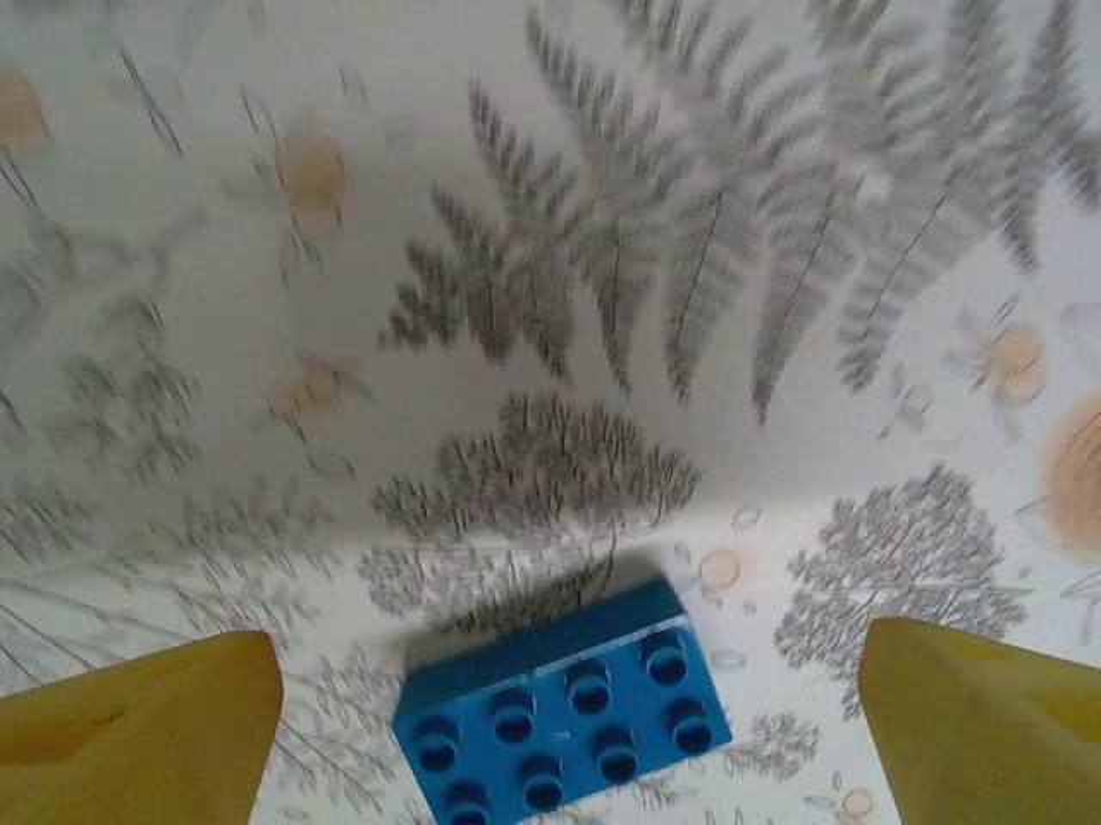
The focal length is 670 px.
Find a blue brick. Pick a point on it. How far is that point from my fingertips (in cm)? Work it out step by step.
Where the fingertips would meet: pixel (569, 658), depth: about 9.4 cm
Blue brick: pixel (582, 703), depth: about 13.3 cm
Ahead = object depth - fingertip depth = 13.3 - 9.4 = 3.9 cm
Right of the fingertips: about 0.3 cm
Down from the fingertips: about 2.3 cm
Straight-line distance = sqrt(ahead^2 + right^2 + down^2) = sqrt(3.9^2 + 0.3^2 + 2.3^2) = 4.5 cm
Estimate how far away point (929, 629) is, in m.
0.085
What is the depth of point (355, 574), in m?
0.146
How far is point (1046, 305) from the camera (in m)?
0.146
